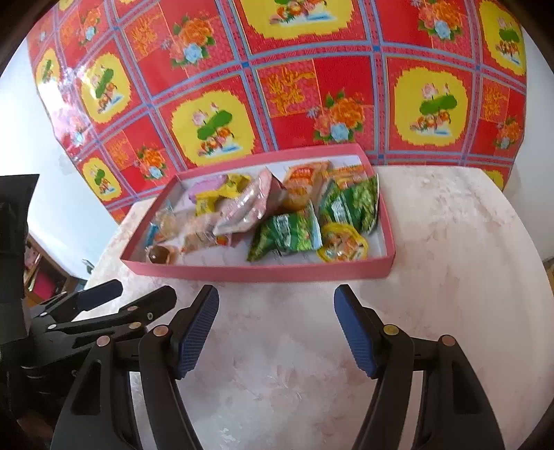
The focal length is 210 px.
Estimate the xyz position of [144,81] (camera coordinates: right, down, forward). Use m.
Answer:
(-0.178, -0.202, 0.190)

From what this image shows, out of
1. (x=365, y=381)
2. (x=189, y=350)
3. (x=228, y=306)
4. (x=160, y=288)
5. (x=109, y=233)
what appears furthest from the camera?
(x=109, y=233)

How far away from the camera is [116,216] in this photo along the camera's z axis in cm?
40.4

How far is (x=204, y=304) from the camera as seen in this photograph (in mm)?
94

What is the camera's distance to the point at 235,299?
173 mm

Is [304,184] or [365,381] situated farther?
[304,184]

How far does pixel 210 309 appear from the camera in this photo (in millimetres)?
101

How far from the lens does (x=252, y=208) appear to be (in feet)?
0.546

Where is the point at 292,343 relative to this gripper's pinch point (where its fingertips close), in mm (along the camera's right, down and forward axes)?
(9, 44, 8)

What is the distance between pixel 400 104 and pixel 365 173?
0.105 meters

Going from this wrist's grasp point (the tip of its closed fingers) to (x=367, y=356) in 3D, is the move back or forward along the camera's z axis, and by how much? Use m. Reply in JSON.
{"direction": "back", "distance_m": 0.065}

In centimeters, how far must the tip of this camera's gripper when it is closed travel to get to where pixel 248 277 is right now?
5.1

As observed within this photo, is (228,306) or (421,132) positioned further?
(421,132)

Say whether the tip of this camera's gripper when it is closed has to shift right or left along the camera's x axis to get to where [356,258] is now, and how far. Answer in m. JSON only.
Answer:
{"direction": "right", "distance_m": 0.059}

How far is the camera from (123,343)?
64mm

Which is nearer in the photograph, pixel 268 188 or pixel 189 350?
pixel 189 350

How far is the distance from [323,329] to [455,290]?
0.115 m

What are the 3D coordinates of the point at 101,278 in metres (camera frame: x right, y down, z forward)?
(-0.263, 0.069, 0.232)

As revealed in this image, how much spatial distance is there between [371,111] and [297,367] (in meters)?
0.271

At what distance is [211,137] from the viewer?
26.1 cm

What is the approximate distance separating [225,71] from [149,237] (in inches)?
8.74

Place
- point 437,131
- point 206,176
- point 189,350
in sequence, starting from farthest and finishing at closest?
1. point 206,176
2. point 437,131
3. point 189,350

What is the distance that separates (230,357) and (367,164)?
225 mm

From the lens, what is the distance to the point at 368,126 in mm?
223

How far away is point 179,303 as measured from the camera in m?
0.181

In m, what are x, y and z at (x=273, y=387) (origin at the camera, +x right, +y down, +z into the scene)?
(-0.003, 0.107, 0.118)

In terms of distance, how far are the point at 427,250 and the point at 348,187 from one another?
94mm
